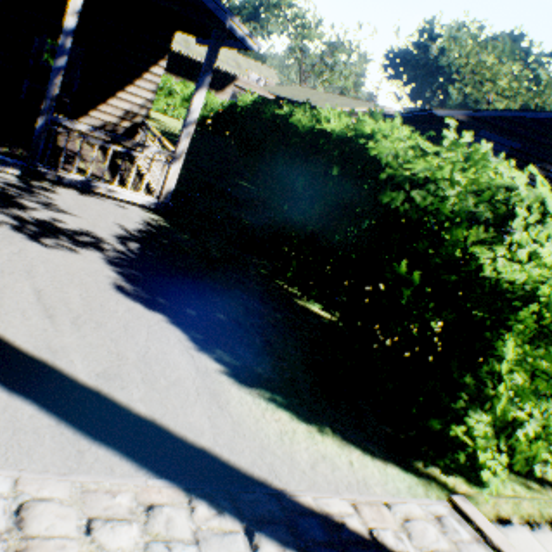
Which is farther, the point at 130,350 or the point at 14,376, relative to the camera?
the point at 130,350

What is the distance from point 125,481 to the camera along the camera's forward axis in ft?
12.2

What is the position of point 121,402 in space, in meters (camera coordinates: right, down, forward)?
(-1.27, 1.03, 4.54)

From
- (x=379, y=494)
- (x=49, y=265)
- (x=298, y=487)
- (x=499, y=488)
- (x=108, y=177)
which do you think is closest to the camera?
(x=298, y=487)

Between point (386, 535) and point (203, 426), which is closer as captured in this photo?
point (386, 535)

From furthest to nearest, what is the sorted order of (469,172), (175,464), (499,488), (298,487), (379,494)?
(499,488) → (469,172) → (379,494) → (298,487) → (175,464)

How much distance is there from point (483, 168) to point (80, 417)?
4.17m

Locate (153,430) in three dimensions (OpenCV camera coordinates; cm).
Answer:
(-97, 120, 436)

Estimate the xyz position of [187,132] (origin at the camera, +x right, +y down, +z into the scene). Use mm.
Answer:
(-1720, -2779, 10474)

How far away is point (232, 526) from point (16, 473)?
1.42m

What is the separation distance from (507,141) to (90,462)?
17.7m

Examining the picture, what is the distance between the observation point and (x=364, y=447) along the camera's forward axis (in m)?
5.40

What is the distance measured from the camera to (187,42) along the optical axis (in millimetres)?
44731

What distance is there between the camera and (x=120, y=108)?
14.5 metres

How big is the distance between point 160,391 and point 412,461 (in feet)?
8.34

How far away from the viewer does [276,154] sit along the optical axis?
48.8 feet

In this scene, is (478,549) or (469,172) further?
(469,172)

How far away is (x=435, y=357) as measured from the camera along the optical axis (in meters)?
5.68

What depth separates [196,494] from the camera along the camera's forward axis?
12.7 ft

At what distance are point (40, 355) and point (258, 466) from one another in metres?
2.06

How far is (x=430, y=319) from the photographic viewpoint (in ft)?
18.0

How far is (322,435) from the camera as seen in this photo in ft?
17.4

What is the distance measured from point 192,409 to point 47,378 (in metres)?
1.24
